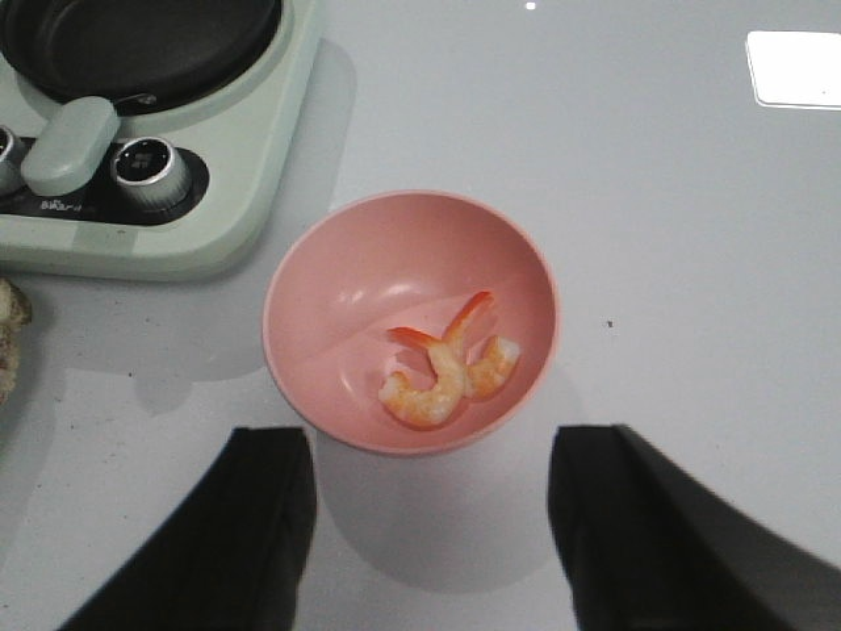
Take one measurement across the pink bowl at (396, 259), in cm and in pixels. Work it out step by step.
Real size ≈ 13.3 cm
Edges: (263, 322), (559, 322)
Size in the image = 559 - 263 = 296 px
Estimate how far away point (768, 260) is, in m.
0.365
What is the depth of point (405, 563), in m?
0.298
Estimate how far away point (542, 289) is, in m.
0.304
